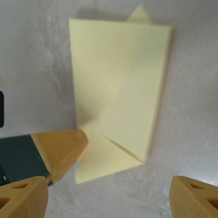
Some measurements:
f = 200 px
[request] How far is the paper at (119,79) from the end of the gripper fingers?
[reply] Approx. 9.5 centimeters
